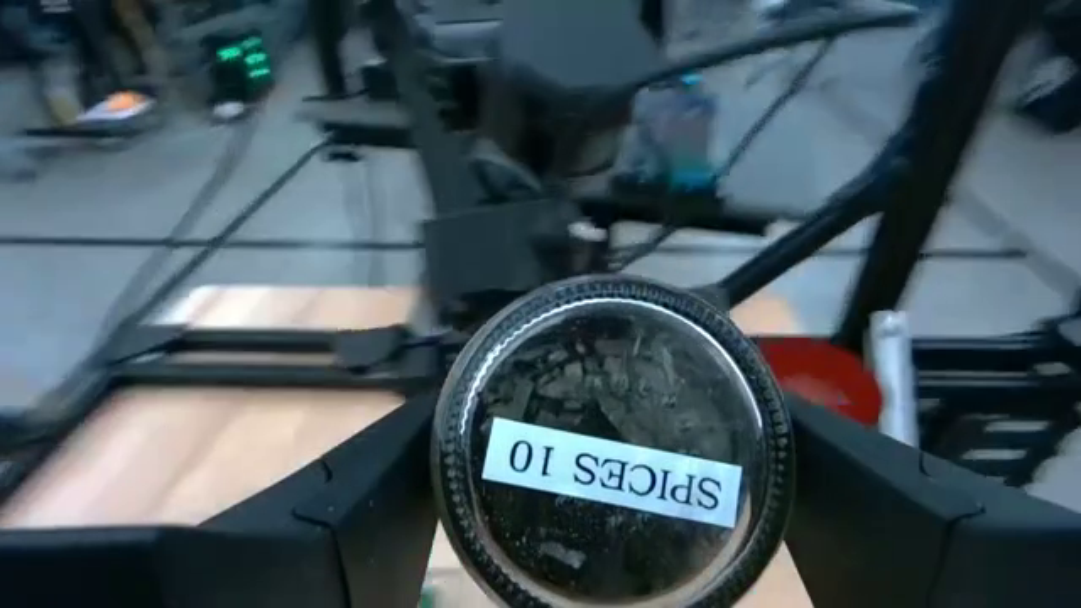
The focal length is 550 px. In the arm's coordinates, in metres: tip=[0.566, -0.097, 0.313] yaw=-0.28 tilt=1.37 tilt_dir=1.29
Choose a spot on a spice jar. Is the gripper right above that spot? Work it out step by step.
Spice jar: at (608, 448)
Going straight down, the gripper lands at: (595, 404)
Offset right in the image ≈ -0.001 m
Offset up in the image ≈ -0.023 m
Image right, in the arm's axes = (cos(yaw), sin(yaw)) = (cos(-0.28), sin(-0.28)) = (0.961, -0.276)
Image up, in the arm's axes = (-sin(yaw), cos(yaw)) = (0.276, 0.961)
Move = offset right × image right + offset up × image up = -0.001 × (0.961, -0.276) + (-0.023) × (0.276, 0.961) = (-0.007, -0.022) m
Target = tip + move = (0.566, -0.097) + (-0.007, -0.022) = (0.559, -0.119) m
Length of the move = √((-0.007)² + (-0.022)²) = 0.023 m
Lined up (within 0.02 m)? 0.023 ≥ 0.02, so no
